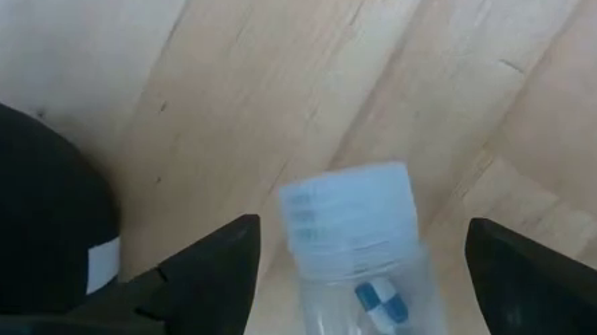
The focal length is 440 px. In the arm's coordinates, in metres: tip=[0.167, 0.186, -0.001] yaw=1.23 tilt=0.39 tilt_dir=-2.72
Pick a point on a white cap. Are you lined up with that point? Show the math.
White cap: at (350, 213)
Going straight down, the gripper lands at: (368, 235)
Offset right in the picture ≈ -0.004 m
Offset up in the picture ≈ 0.006 m
Picture right, in the arm's axes = (cos(yaw), sin(yaw)) = (cos(1.23), sin(1.23)) = (0.334, 0.942)
Picture up, in the arm's axes = (-sin(yaw), cos(yaw)) = (-0.942, 0.334)
Move = offset right · picture right + offset up · picture up = -0.004 · (0.334, 0.942) + 0.006 · (-0.942, 0.334) = (-0.007, -0.002) m
Goal = tip + move = (0.167, 0.186) + (-0.007, -0.002) = (0.160, 0.184) m
Distance to move = √((-0.007)² + (-0.002)²) = 0.007 m
Lined up (within 0.02 m)? 0.007 < 0.02, so yes
